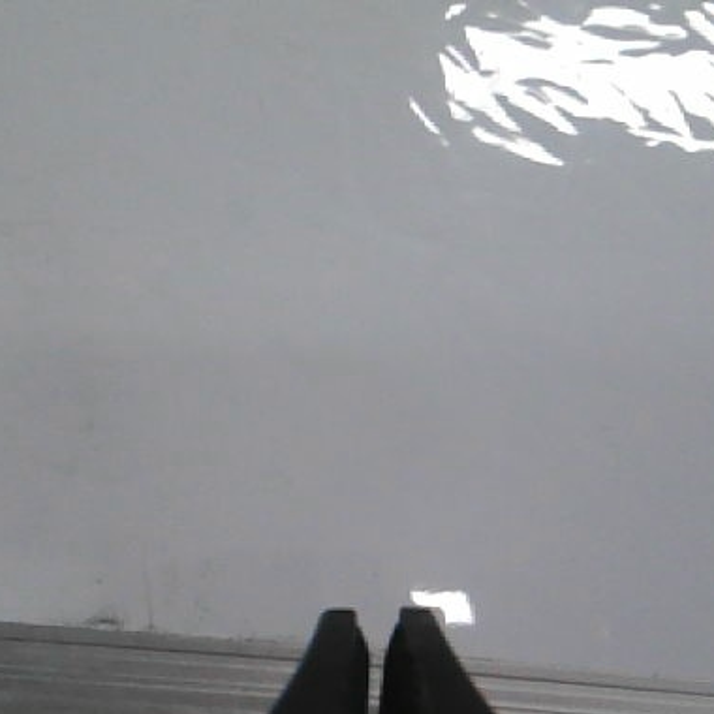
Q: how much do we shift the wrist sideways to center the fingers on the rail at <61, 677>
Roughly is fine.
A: 6 cm left
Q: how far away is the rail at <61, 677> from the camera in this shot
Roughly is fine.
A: roughly 17 cm
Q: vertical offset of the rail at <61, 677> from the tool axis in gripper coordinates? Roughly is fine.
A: 3 cm down
